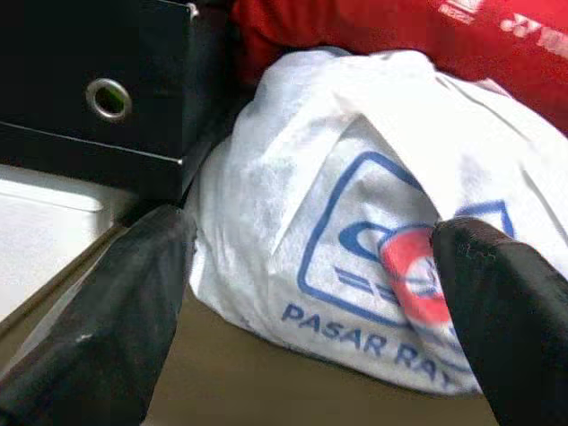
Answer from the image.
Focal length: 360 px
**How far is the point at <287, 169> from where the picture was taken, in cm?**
The camera is 24.4 cm from the point at <287, 169>.

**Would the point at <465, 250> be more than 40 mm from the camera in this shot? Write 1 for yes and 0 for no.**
1

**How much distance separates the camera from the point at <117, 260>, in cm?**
Roughly 6.8 cm from the viewpoint.

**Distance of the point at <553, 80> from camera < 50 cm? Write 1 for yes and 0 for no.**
1

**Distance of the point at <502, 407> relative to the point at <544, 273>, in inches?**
My estimate is 1.1 in.

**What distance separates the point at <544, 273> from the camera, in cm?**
That's 6.6 cm.

